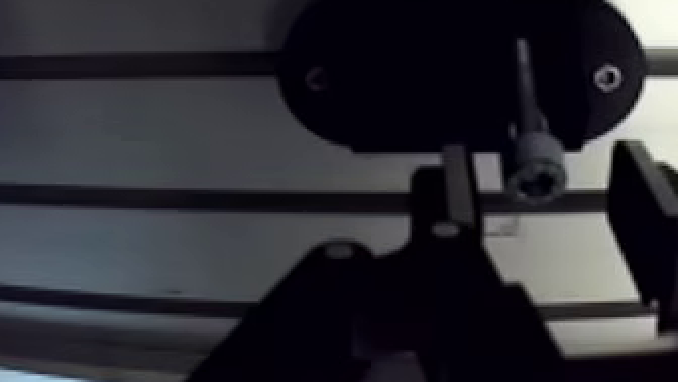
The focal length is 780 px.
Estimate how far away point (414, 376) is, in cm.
27.5
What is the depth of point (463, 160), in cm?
16.6
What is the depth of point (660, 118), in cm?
23.2
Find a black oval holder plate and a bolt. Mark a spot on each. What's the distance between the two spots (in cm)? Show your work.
Black oval holder plate: at (396, 69), depth ≈ 21.3 cm
Bolt: at (608, 77), depth ≈ 21.4 cm
Offset in the image plane ≈ 6.0 cm
Depth offset = 21.4 - 21.3 = 0.1 cm
Straight-line distance = √(offset in the image plane² + depth offset²) = √(6.0² + 0.1²) = 6.0 cm
